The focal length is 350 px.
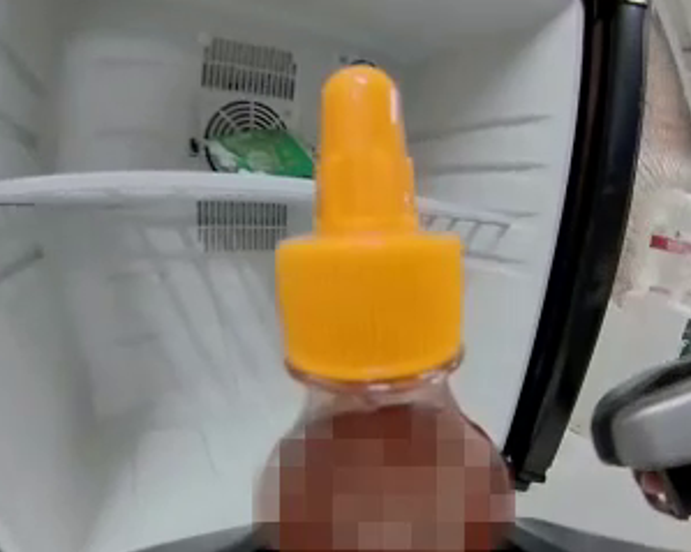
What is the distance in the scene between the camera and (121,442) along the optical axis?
0.801ft

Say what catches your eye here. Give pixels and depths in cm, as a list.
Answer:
- open fridge (75,437): 20.9 cm
- small bottle (370,308): 7.4 cm

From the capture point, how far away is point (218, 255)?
33.2cm

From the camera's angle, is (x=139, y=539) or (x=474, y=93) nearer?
(x=139, y=539)

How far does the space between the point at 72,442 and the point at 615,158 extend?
1.489 ft

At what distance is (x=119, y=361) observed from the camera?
0.931ft

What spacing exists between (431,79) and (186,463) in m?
0.420

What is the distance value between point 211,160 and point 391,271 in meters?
0.277

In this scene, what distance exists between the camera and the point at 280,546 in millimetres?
75

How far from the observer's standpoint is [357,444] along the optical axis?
0.250 ft

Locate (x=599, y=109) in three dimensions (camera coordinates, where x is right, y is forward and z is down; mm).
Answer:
(186, 224, -136)

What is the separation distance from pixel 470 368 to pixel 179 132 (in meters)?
0.338

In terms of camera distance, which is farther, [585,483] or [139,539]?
[585,483]

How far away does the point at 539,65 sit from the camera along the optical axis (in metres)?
0.248

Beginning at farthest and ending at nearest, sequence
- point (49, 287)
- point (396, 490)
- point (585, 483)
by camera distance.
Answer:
1. point (585, 483)
2. point (49, 287)
3. point (396, 490)

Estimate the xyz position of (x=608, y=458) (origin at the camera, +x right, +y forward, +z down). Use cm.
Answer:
(8.6, 8.4, 5.6)

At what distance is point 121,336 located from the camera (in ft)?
0.939

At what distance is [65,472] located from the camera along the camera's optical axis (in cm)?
17.8
